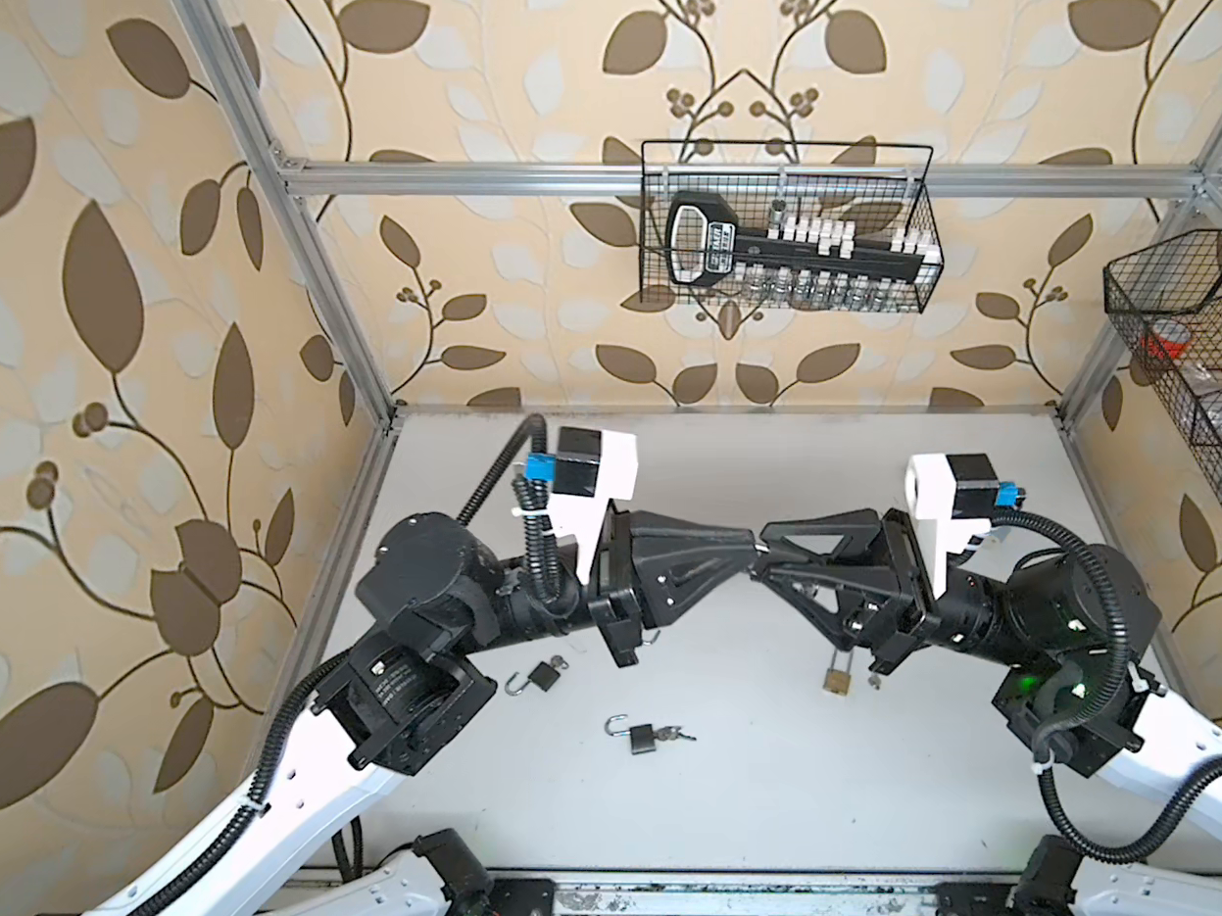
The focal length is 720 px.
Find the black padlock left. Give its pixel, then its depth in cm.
(545, 674), 93.4 cm
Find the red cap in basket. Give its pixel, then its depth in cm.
(1168, 339), 89.0 cm
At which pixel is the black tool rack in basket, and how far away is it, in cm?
(705, 247), 86.6 cm
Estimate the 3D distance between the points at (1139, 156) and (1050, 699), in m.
0.794
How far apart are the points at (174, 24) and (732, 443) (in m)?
0.891
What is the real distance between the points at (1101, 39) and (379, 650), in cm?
98.2
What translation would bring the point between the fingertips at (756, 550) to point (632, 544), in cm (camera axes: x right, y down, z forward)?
-8.0, -0.5, -1.8
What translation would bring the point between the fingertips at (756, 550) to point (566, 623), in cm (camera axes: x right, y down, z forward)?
-12.2, 4.6, -1.1
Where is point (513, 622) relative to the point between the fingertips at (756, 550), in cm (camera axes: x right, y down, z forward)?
-15.6, 4.5, -1.4
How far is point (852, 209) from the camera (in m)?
0.968
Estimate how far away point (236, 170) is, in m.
0.888
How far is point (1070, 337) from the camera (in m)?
1.152
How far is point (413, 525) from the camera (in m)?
0.415
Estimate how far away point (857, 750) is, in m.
0.885
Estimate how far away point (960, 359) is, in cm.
118.9
